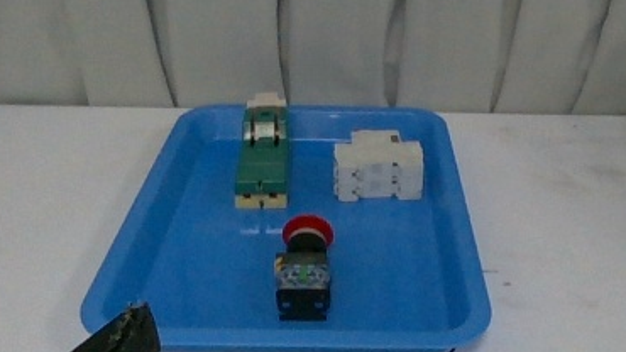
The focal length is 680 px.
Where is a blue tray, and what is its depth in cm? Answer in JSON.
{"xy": [190, 254], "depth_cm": 53.3}
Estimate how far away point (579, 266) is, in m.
0.535
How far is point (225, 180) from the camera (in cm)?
63.3
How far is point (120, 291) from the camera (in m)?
0.466
